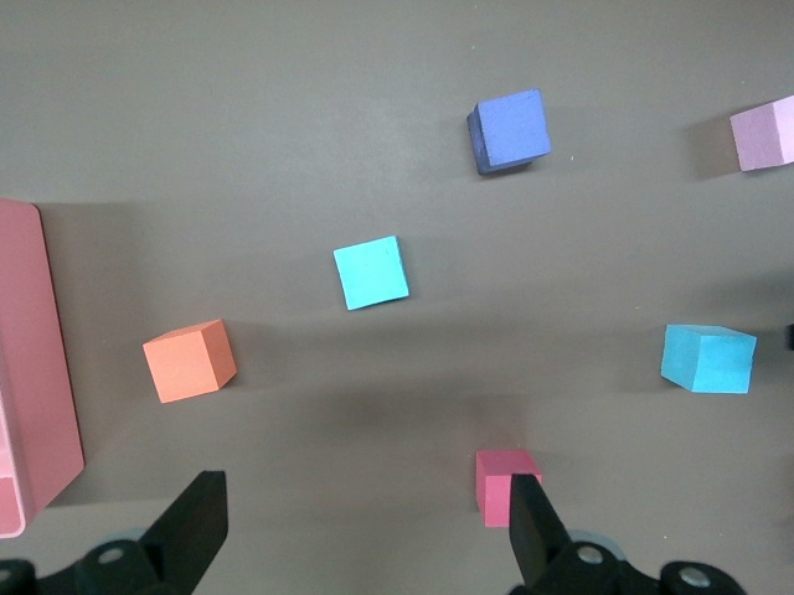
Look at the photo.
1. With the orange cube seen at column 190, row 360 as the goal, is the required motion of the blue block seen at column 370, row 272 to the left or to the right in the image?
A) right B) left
B
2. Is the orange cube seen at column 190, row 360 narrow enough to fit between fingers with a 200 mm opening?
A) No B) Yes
B
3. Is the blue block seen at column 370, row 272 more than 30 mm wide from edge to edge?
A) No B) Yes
B
